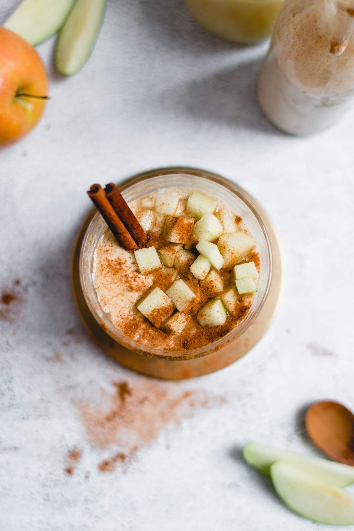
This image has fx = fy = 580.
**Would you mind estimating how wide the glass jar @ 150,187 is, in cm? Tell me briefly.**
The physical width of the glass jar @ 150,187 comes out to 9 cm.

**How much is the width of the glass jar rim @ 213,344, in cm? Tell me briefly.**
To grasp the glass jar rim @ 213,344, the gripper must open about 8 cm.

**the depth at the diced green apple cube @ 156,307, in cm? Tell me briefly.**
The distance from the camera to the diced green apple cube @ 156,307 is 25 cm.

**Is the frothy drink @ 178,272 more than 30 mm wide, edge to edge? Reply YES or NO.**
YES

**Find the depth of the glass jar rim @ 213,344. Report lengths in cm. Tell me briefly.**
Seen from the camera, the glass jar rim @ 213,344 lies at a depth of 25 cm.

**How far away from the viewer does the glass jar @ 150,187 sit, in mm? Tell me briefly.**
The glass jar @ 150,187 has a depth from the camera of 266 mm.

